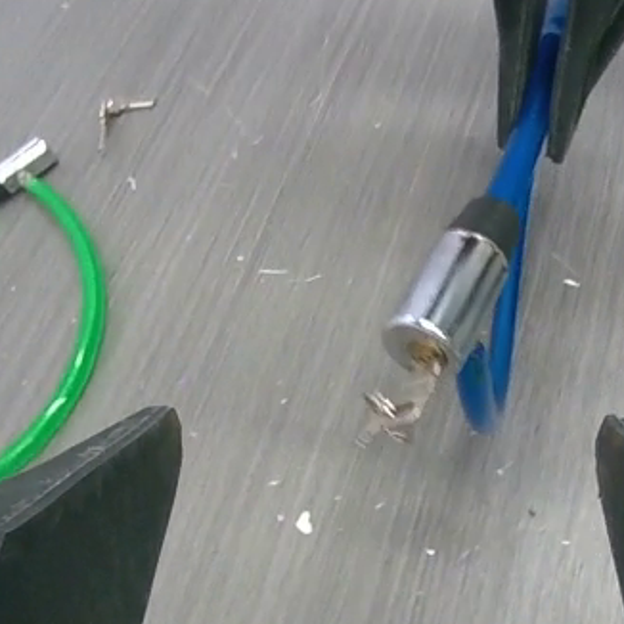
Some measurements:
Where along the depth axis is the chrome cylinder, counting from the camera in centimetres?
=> 21 centimeters or so.
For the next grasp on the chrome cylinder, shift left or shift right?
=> right
